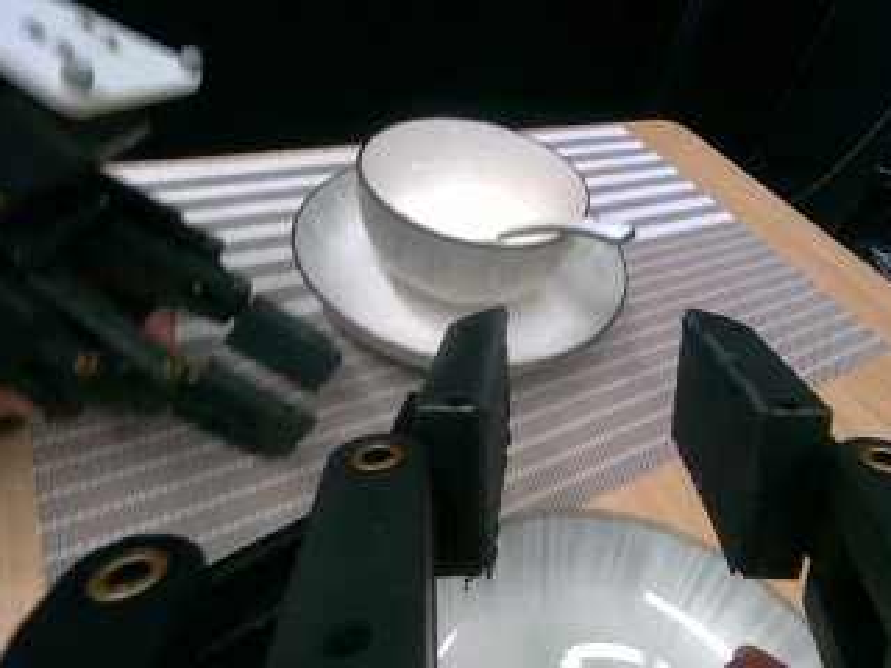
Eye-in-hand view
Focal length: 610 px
object width the white bowl at (x=463, y=179): 108 mm
camera range to the plate at (x=388, y=313): 313 mm
farther from viewpoint the white bowl at (x=463, y=179) vs the spoon at (x=597, y=229): The white bowl
